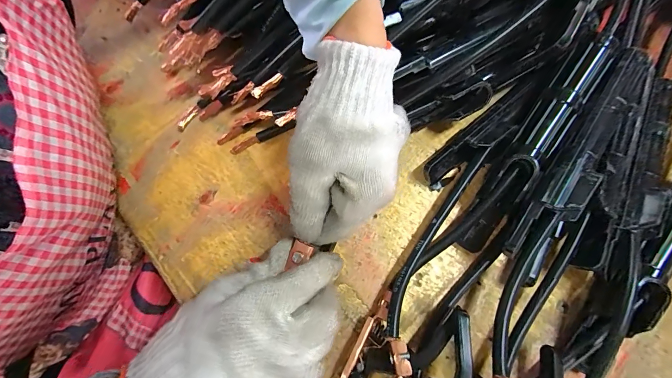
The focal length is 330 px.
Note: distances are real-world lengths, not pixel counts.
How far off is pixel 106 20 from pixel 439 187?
0.373m

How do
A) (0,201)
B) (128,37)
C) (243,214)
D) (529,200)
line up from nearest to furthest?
(0,201)
(529,200)
(243,214)
(128,37)

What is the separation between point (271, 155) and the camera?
0.978ft

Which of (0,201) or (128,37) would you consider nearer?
(0,201)

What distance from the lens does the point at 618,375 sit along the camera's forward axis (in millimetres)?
250

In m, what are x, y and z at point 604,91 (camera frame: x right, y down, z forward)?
(0.205, -0.074, 0.248)

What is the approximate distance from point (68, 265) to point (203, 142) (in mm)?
138

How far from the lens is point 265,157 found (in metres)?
0.297

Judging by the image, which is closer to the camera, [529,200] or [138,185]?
[529,200]

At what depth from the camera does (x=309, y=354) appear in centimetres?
19.8

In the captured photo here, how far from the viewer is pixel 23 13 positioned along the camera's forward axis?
0.182 meters

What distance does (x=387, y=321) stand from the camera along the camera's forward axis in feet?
0.803

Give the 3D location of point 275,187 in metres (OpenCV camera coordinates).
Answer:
(-0.054, -0.001, 0.289)

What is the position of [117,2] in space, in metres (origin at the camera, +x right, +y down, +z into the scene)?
(-0.228, -0.195, 0.341)

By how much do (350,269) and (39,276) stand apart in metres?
0.206

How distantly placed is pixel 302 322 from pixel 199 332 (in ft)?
0.192

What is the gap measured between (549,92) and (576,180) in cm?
7.5

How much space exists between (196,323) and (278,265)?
0.194ft

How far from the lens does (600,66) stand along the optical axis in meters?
0.252

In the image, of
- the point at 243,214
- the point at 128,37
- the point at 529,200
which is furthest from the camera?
the point at 128,37

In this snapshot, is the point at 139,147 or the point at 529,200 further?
the point at 139,147

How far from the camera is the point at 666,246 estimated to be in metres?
0.244

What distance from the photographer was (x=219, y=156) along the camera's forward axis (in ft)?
0.975
